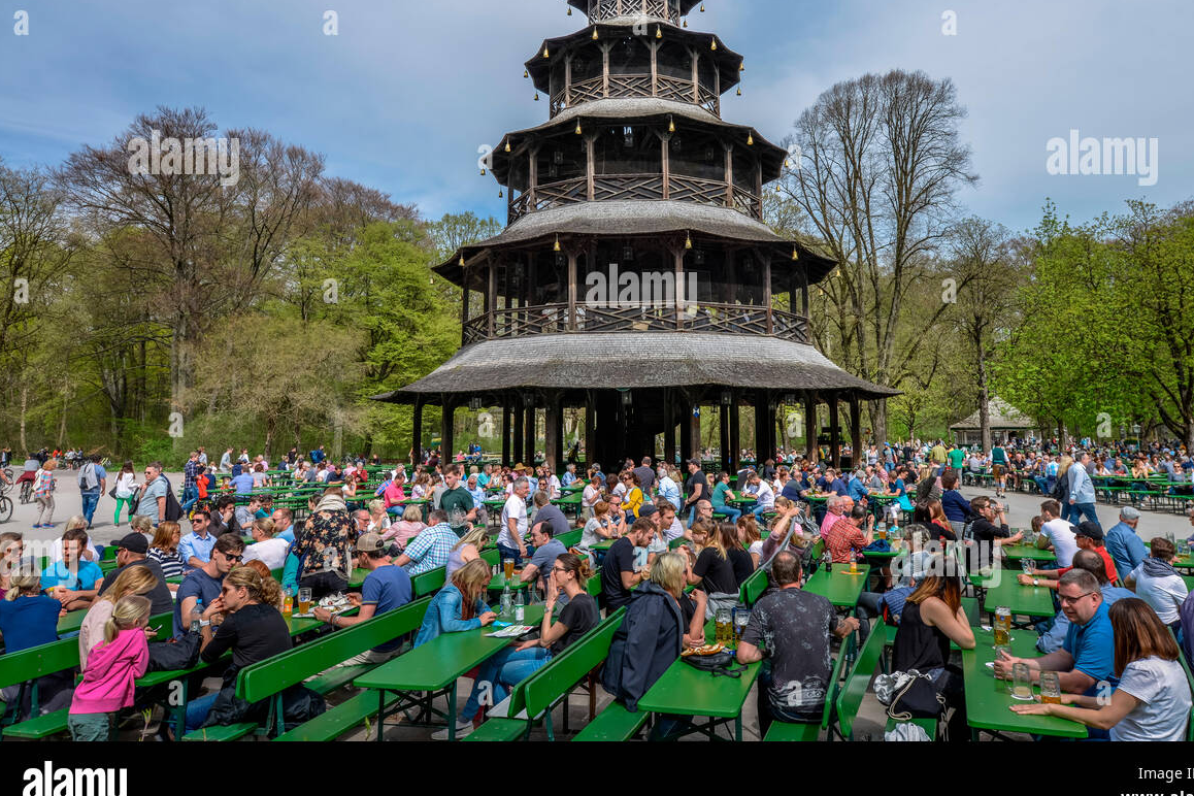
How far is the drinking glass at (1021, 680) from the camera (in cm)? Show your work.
Edge pixels: (1021, 662), (1022, 702)
Physical size ≈ 26.9 cm
Size in the image = sqrt((1022 - 1021)^2 + (702 - 662)^2) = 40 px
Focal length ≈ 710 px
Depth = focal length * physical size / size in the image = 710 * 26.9 / 40 = 477.5 cm
